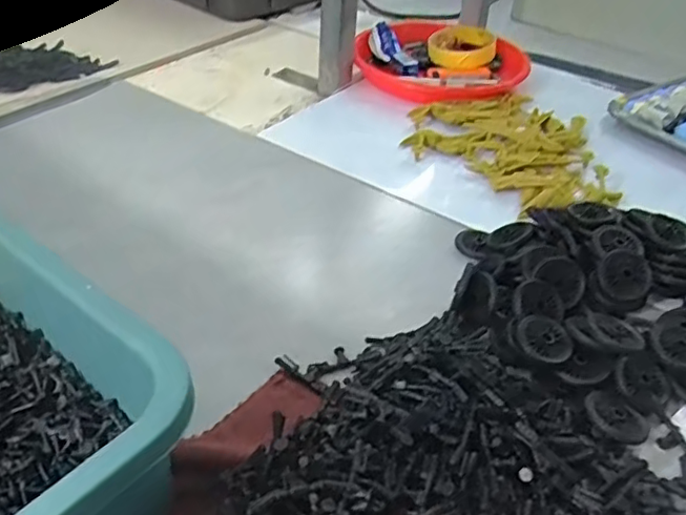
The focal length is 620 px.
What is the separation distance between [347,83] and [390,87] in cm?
5.4

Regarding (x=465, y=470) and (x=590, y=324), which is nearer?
(x=465, y=470)

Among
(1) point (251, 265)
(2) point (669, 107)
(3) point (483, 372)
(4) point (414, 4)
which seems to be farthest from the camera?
(4) point (414, 4)

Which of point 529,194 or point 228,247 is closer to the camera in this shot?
point 228,247

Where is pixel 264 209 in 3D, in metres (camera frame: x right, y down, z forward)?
(-0.069, -0.042, 0.548)

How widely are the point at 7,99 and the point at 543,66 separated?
0.723m

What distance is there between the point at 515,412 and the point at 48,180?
0.449 metres

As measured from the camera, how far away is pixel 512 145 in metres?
0.650

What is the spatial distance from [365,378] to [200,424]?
103mm

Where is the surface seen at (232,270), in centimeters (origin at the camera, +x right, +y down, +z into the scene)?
(-8.7, 1.0, 48.9)

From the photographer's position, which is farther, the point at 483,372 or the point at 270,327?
the point at 270,327

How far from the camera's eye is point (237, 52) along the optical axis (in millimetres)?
869

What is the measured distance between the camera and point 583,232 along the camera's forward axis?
1.620 feet

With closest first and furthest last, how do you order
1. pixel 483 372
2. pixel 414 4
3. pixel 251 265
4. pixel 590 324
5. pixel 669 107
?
pixel 483 372
pixel 590 324
pixel 251 265
pixel 669 107
pixel 414 4

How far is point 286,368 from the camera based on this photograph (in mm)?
399

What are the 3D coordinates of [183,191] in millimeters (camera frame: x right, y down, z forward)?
(-146, -60, 571)

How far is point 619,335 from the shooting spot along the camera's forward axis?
40.7 centimetres

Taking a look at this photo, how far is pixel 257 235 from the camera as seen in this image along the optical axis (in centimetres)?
52.3

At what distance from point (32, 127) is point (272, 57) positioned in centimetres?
35.5

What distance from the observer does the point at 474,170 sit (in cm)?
61.6

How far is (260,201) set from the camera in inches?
21.99

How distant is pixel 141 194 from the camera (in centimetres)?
56.6

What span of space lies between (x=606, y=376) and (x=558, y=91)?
63.6cm
